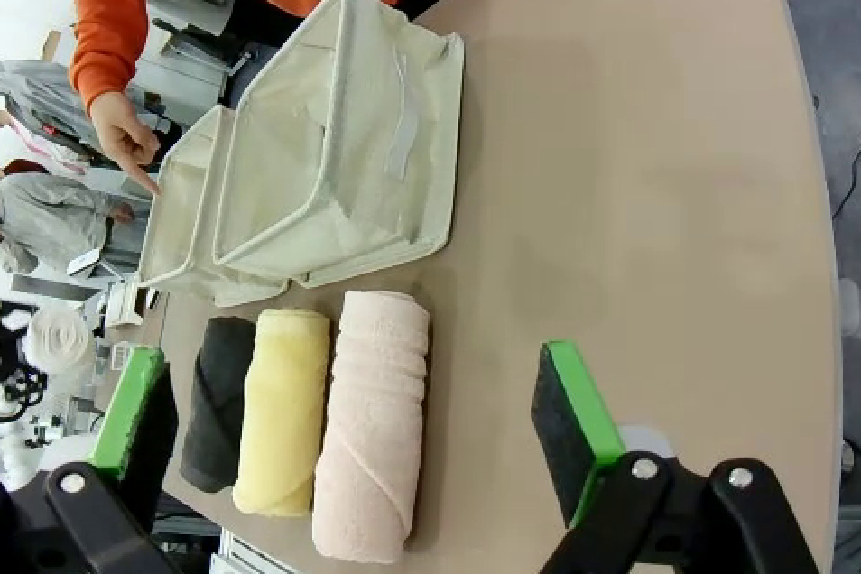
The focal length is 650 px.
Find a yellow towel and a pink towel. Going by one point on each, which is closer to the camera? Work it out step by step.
Yellow towel: at (291, 340), depth ≈ 64.0 cm
Pink towel: at (372, 446), depth ≈ 46.7 cm
Depths: 46.7 < 64.0
Answer: pink towel
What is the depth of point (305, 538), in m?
0.607
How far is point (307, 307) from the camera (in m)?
0.738
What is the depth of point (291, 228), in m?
0.547
